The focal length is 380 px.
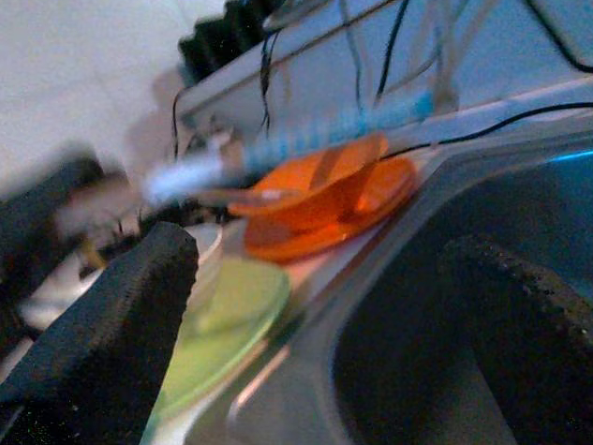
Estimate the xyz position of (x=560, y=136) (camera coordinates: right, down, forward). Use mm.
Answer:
(261, -85, 367)

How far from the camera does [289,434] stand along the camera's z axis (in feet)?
0.625

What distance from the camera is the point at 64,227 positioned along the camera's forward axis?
16.1 cm

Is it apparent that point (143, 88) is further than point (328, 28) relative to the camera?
Yes

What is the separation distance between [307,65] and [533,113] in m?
0.313

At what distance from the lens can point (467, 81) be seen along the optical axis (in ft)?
1.445

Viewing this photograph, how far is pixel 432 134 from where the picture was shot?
0.499 m

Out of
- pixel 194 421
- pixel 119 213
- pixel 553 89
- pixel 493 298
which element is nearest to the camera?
pixel 493 298

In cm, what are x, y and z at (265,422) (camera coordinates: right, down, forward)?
(-1.7, 10.8, 20.2)

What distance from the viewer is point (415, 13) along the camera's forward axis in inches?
16.76

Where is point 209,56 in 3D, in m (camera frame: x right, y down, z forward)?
(-0.180, -0.340, 0.761)

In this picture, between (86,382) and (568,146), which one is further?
(568,146)

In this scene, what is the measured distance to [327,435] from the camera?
182 millimetres

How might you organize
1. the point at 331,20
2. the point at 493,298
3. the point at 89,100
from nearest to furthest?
1. the point at 493,298
2. the point at 331,20
3. the point at 89,100

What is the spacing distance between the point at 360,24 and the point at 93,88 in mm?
580

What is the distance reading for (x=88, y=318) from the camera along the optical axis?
0.201 feet

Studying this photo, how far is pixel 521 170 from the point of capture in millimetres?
361

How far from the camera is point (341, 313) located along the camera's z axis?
269 millimetres

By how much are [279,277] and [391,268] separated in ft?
0.306

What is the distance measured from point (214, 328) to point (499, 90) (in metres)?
0.401

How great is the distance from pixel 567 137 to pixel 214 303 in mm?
372

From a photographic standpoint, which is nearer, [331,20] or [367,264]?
[367,264]

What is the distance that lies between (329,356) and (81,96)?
0.770m
